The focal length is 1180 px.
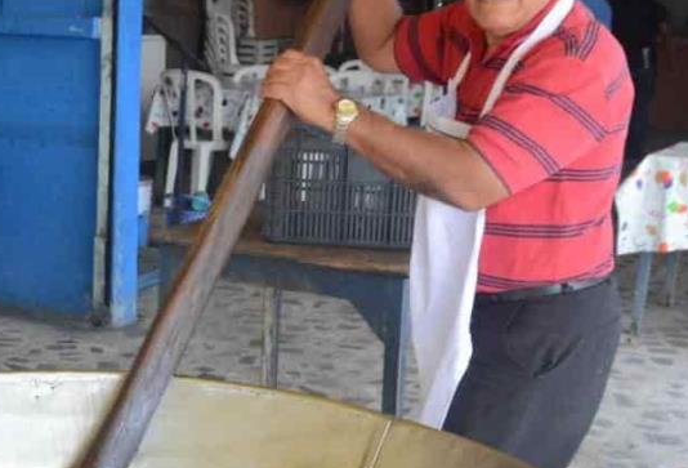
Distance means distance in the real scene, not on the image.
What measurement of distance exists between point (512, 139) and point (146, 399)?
0.61m

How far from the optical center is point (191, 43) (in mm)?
9567

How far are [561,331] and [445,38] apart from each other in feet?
1.86

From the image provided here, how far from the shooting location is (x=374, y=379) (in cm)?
449

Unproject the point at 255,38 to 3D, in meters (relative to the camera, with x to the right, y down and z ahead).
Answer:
(-0.75, -1.67, 10.08)

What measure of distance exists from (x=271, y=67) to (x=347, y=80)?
590cm

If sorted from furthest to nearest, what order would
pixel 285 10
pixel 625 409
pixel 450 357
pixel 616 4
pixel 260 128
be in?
pixel 285 10 > pixel 616 4 > pixel 625 409 > pixel 450 357 > pixel 260 128

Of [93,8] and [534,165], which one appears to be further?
[93,8]

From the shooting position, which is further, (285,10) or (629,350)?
(285,10)

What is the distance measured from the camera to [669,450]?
395cm

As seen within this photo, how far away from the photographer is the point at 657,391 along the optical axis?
15.0 ft

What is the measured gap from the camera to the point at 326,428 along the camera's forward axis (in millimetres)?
1570

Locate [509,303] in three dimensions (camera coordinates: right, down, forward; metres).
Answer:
(0.26, 0.11, 1.93)

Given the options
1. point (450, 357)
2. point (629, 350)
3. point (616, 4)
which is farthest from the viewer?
point (616, 4)

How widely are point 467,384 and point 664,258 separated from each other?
5.26 metres

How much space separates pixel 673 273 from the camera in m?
5.87

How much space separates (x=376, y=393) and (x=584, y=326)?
246cm

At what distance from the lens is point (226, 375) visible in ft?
14.2

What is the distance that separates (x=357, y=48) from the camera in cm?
228

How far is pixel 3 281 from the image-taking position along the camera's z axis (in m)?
5.03

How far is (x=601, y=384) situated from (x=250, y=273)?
1.08m

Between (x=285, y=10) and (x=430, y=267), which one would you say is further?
(x=285, y=10)

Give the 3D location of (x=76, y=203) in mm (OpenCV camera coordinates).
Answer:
(-1103, -128, 4811)
